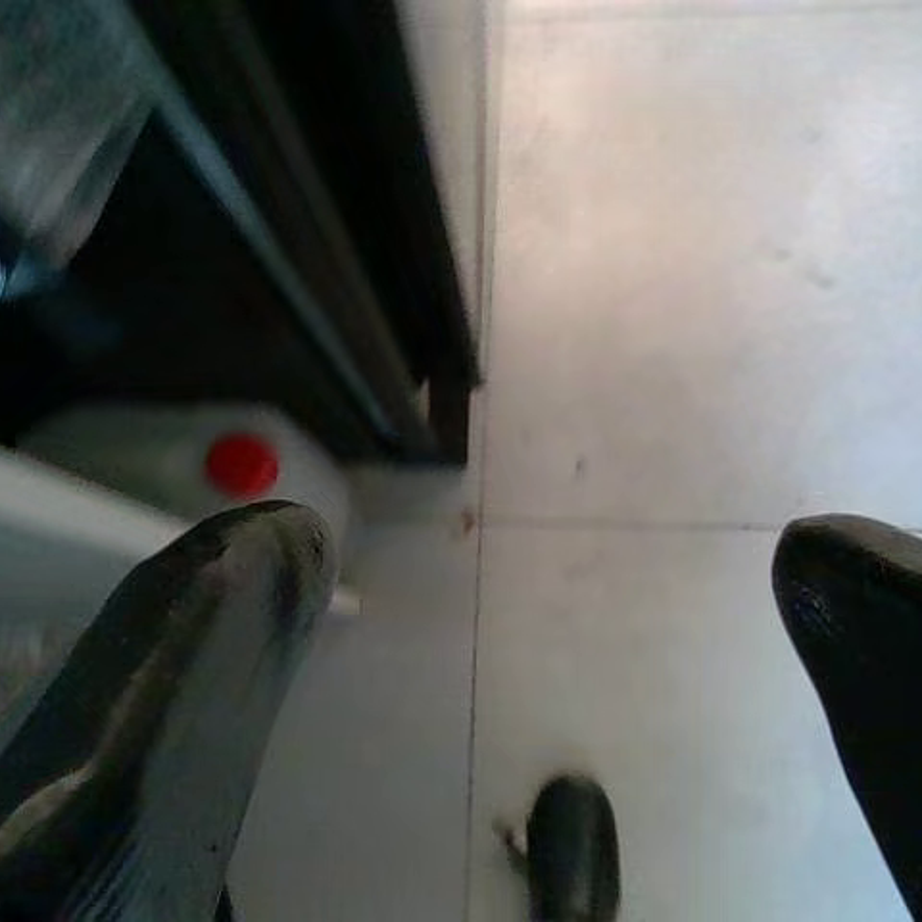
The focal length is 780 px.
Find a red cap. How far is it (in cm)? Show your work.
Pixel: (242, 461)
Edge pixels: (206, 465), (279, 465)
Size in pixels = 279 − 206 = 73 px
Physical size ≈ 4.3 cm
Distance = focal length × physical size / size in pixels = 780 × 4.3 / 73 = 45.9 cm
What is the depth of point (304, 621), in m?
0.100
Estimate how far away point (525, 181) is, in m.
0.771
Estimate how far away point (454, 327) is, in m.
0.575
